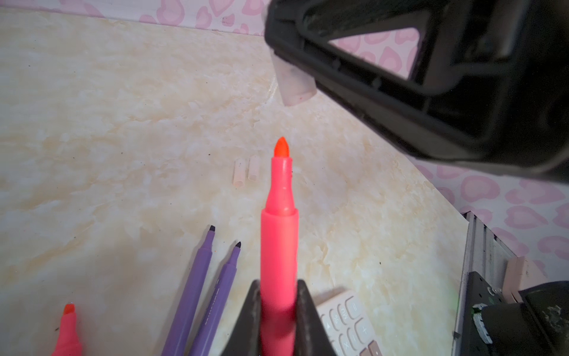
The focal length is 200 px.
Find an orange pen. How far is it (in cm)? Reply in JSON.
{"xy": [279, 214], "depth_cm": 7.2}
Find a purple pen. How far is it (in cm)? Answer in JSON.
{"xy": [176, 339], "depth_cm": 15.9}
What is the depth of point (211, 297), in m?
0.186
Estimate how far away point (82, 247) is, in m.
0.173
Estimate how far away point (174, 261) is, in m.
0.196
